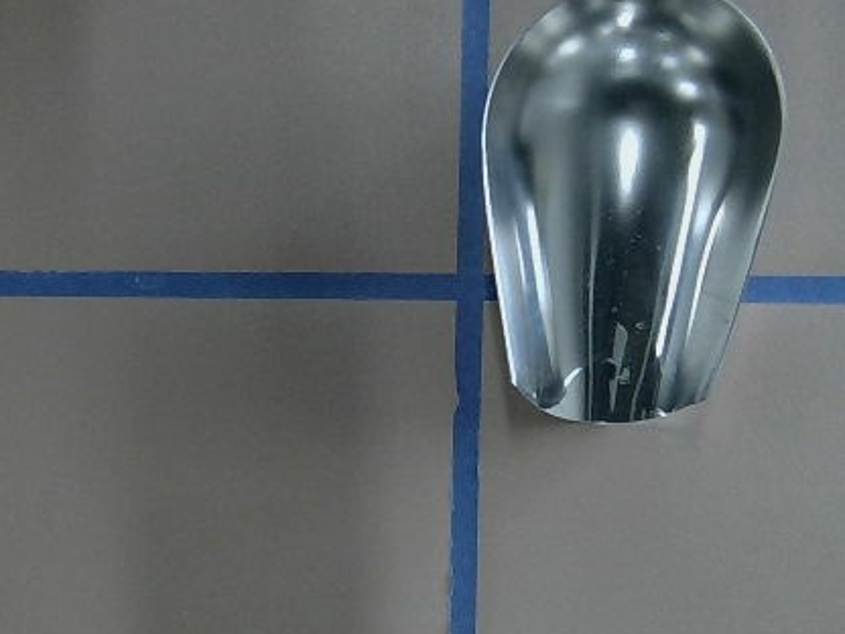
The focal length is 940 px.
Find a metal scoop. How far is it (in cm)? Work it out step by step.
Position in the image: (632, 124)
Edges: (484, 130), (768, 187)
Size in the image = sqrt((768 - 484)^2 + (187 - 130)^2) = 290 px
Actual size ≈ 9.6 cm
Distance = focal length * actual size / size in the image = 940 * 9.6 / 290 = 31.1 cm
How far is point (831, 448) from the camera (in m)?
0.340
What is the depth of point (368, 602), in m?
0.351
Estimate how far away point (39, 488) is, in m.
0.360
